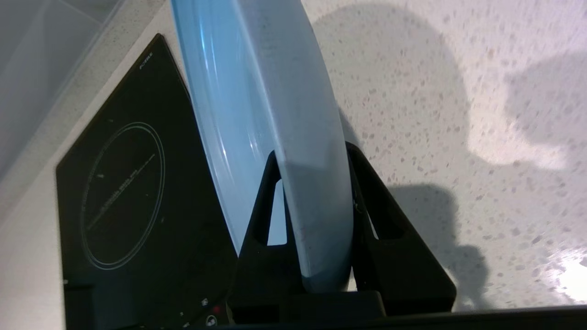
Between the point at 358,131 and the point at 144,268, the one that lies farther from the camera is the point at 144,268.
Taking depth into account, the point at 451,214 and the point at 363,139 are eight centimetres apart.
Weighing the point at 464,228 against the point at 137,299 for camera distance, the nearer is the point at 464,228.
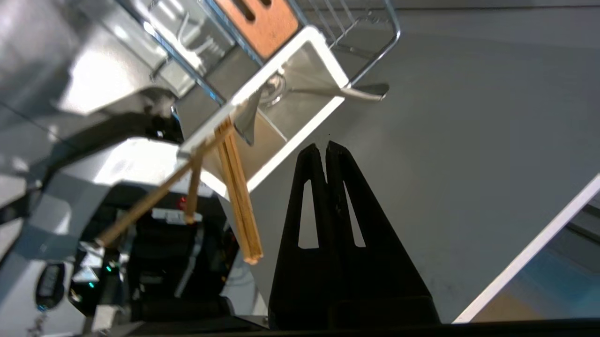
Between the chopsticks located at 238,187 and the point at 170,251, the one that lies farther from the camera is the point at 170,251.
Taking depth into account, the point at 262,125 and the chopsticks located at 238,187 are nine centimetres apart.
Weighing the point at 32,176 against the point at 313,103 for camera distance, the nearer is the point at 313,103.
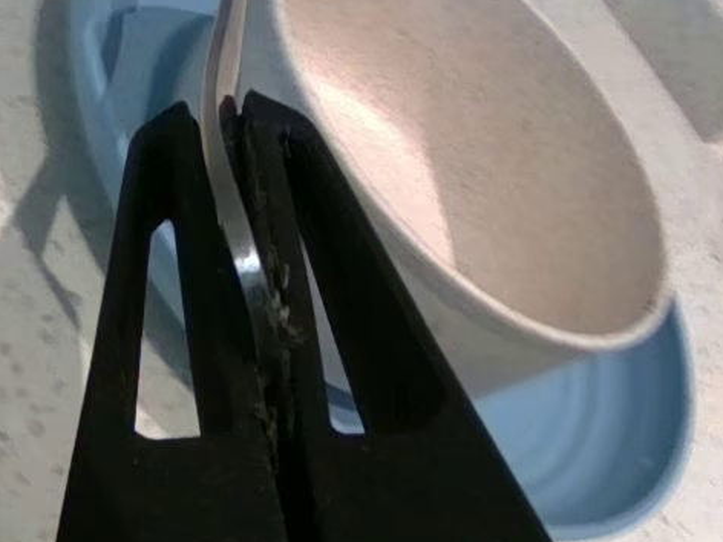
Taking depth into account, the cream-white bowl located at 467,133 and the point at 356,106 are three centimetres apart.
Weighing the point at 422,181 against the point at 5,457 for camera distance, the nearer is the point at 5,457.
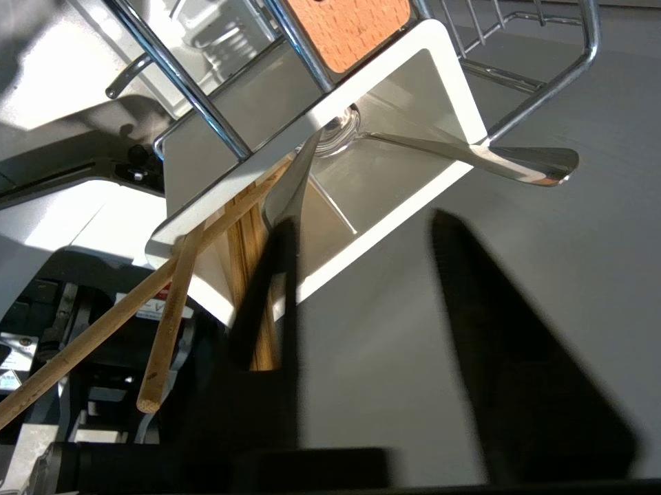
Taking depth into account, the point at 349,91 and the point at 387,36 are three centimetres apart.
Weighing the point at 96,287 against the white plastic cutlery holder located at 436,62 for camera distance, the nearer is the white plastic cutlery holder located at 436,62.
